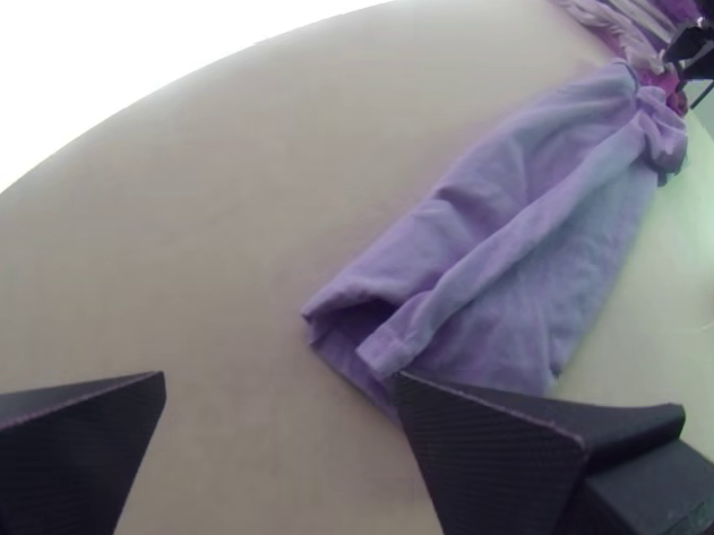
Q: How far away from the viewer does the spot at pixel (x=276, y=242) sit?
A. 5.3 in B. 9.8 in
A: B
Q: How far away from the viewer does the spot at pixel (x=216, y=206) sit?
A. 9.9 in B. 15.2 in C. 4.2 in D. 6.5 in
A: A
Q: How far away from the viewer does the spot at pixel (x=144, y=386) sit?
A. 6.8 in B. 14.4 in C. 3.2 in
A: C
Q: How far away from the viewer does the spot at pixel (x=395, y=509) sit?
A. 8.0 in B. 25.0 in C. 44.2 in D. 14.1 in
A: A
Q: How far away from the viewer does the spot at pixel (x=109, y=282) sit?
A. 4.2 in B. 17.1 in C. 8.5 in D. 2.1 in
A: C
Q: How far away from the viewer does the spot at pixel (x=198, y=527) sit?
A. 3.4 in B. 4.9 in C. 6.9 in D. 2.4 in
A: C
